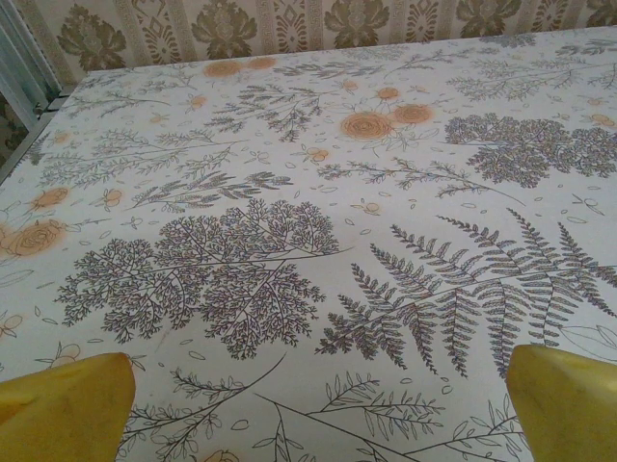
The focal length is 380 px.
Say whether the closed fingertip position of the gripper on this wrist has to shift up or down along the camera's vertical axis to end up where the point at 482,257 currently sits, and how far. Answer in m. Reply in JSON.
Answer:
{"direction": "up", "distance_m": 0.020}

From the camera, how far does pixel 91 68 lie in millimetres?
419

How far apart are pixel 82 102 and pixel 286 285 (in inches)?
11.88

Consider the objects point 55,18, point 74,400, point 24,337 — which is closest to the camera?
point 74,400

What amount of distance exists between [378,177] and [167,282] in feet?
0.487

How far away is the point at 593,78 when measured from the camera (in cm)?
32.9

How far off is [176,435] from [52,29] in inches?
17.11

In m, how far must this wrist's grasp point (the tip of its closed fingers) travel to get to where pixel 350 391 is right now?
0.076

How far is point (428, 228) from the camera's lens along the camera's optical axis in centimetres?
22.0

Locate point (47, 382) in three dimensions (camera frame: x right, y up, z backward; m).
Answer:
(-0.054, -0.031, -0.076)

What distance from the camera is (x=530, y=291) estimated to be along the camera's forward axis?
188 millimetres

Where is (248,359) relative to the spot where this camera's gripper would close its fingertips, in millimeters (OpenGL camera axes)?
(-31, -24, -78)

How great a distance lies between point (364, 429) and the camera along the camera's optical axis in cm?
14.9

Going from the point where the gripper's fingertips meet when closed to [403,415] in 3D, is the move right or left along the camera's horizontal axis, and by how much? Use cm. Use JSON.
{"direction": "right", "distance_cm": 3.6}

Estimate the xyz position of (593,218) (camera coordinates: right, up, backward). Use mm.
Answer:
(165, 7, -218)

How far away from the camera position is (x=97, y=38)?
0.396 metres

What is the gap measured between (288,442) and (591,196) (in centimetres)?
22.6

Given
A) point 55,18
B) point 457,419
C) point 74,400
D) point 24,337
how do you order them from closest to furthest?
point 74,400 → point 457,419 → point 24,337 → point 55,18

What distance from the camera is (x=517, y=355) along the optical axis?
0.294ft

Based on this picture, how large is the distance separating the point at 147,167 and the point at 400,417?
236 mm

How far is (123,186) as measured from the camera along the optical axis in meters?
0.265

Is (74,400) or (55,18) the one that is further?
(55,18)

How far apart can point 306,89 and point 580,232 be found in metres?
0.247

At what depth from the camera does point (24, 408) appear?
2.65 inches

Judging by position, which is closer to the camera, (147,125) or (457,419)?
(457,419)

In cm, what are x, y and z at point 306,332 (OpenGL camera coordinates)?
(-0.3, -4.8, -18.0)

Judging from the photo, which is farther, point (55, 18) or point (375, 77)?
point (55, 18)
